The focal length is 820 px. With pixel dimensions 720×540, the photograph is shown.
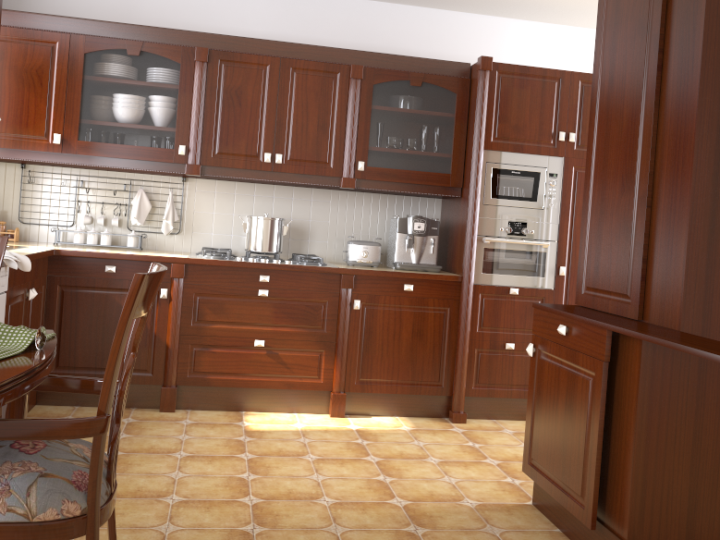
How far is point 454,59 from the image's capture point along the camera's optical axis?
16.7ft

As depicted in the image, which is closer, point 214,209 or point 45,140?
point 45,140

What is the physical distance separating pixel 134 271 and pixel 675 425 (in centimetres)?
282

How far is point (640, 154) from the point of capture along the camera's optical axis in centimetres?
280

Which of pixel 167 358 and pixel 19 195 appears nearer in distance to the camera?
pixel 167 358

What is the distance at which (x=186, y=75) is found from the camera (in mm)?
4384

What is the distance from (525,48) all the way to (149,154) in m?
2.46

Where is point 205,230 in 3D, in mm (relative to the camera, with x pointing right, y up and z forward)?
(-925, 237, 4912)

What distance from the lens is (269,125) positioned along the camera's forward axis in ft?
14.7

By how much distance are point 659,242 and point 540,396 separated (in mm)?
779

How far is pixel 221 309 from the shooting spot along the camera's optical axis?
438 cm

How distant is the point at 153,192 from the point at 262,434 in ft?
5.48

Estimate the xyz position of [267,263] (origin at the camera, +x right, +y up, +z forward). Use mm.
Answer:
(-493, 38, 4374)

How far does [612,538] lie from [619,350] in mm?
590

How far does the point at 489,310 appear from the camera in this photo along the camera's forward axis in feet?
15.2

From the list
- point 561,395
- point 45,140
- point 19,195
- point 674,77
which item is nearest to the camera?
point 674,77

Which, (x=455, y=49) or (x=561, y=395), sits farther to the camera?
(x=455, y=49)

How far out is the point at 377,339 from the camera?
4534mm

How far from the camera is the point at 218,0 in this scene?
15.9 feet

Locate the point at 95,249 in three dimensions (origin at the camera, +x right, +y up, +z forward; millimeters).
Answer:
(-1435, 115, 4469)

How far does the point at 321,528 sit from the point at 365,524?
6.5 inches

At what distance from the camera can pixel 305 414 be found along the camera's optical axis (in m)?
4.50

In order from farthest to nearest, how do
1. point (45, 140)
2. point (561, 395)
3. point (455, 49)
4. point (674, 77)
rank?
point (455, 49)
point (45, 140)
point (561, 395)
point (674, 77)
